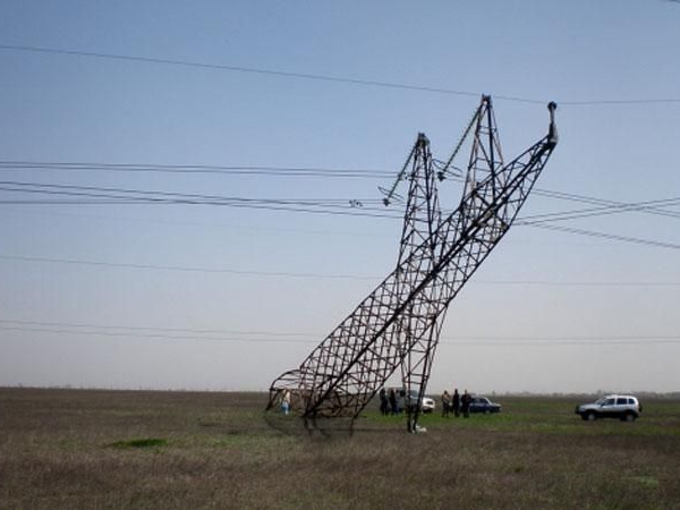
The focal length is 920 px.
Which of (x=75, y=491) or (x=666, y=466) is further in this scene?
(x=666, y=466)

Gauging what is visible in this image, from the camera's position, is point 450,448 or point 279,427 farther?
point 279,427

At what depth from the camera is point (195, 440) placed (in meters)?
27.9

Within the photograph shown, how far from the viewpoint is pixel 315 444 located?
27897 mm

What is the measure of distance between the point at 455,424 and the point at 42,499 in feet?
104

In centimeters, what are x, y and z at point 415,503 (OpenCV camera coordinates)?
(120, 397, 1470)

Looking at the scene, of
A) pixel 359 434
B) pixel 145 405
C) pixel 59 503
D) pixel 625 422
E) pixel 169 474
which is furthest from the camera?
pixel 145 405

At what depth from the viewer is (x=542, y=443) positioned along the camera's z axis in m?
29.2

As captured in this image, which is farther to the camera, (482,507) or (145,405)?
(145,405)

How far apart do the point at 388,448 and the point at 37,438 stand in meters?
10.4

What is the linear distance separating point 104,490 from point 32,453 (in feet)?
22.4

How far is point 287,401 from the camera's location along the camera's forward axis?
50649mm

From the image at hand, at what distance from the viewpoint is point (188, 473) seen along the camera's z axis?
61.1 feet

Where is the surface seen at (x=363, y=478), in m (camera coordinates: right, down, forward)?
(0.45, 4.34, 17.89)

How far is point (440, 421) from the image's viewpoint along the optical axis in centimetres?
4917

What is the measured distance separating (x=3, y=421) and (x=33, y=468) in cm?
2197

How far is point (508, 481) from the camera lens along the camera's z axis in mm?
18106

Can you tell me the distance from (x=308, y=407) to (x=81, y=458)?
2346cm

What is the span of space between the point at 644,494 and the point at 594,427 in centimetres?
2721

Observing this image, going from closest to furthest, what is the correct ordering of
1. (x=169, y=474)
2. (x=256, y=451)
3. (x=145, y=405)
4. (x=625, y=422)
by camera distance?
1. (x=169, y=474)
2. (x=256, y=451)
3. (x=625, y=422)
4. (x=145, y=405)

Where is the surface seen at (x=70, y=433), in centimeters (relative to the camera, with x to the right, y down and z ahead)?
(-866, 575, 3001)

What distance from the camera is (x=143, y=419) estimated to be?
138 feet

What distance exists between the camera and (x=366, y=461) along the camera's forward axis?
21.5 metres
